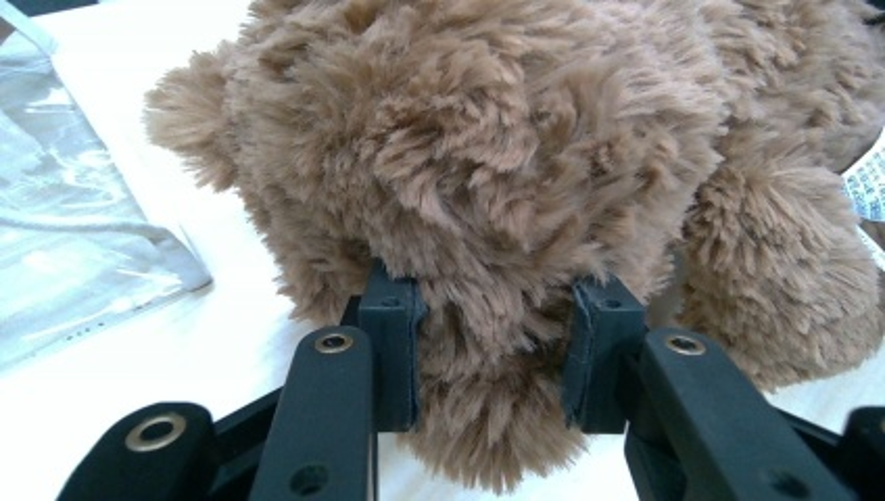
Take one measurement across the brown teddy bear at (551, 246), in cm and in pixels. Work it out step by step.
Actual size ≈ 14.5 cm
Endpoints: (268, 246), (860, 246)
Apparent size = 860 − 268 = 592 px
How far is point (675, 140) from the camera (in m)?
0.082
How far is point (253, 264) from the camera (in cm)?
21.4
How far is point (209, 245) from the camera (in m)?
0.217
